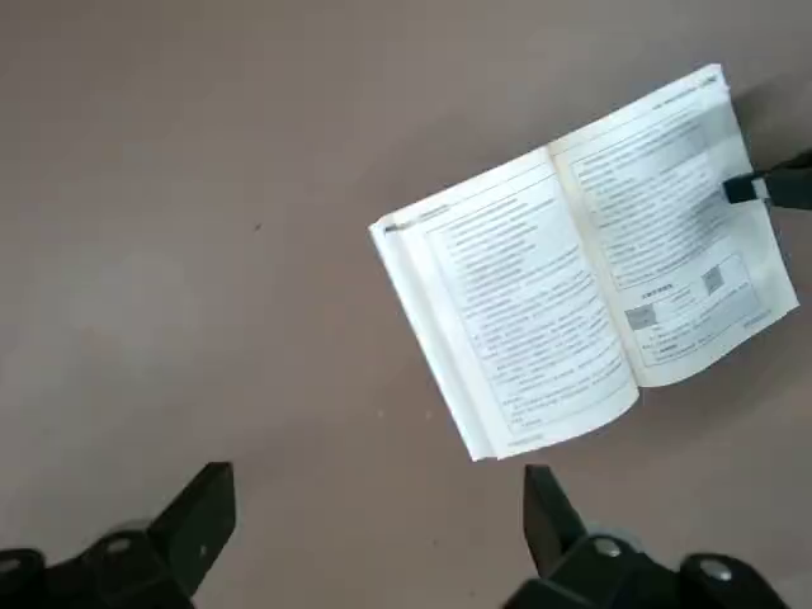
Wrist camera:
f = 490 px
(1) Which is nearer the fingertip pads, the printed page at [689, 263] or the book? Answer in JSON.
Solution: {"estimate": "book"}
